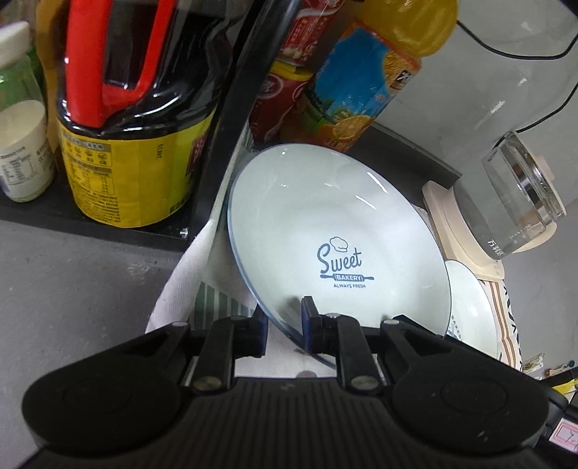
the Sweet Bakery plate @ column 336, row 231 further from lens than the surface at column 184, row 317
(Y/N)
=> Y
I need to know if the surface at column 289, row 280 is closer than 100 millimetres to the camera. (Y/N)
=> N
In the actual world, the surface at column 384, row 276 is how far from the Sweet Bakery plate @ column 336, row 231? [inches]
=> About 2.2 inches
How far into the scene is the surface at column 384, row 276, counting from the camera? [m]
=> About 0.215 metres
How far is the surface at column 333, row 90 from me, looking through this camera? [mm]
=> About 211 millimetres
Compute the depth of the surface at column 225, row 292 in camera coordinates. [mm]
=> About 181 millimetres
